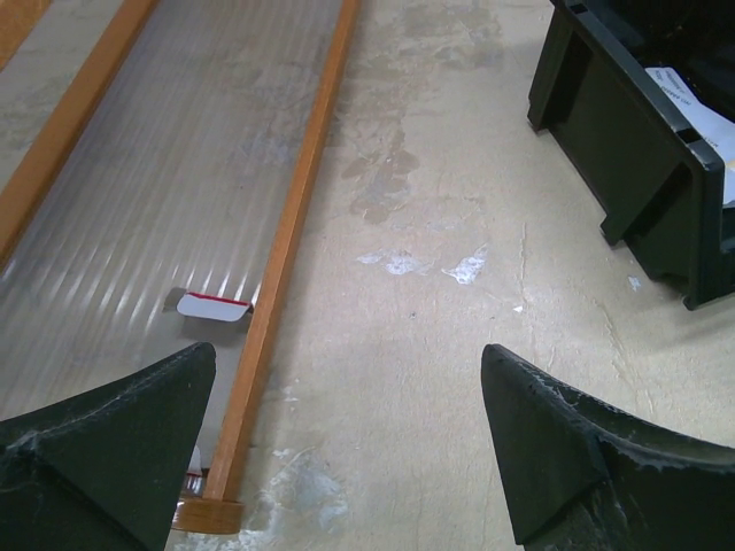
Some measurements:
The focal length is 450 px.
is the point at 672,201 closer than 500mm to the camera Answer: yes
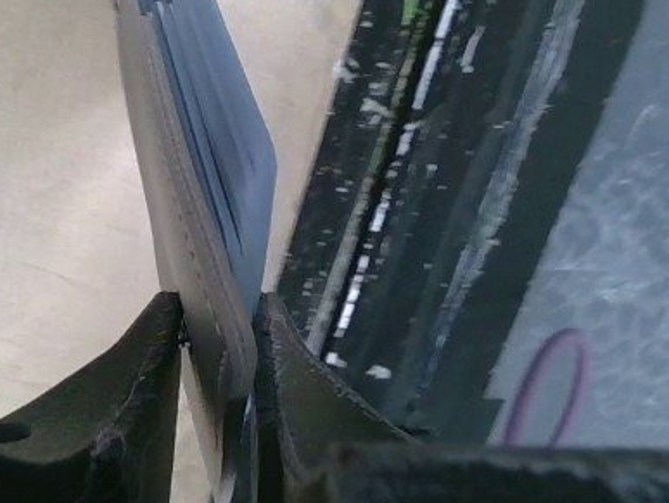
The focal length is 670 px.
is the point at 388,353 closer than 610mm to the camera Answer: yes
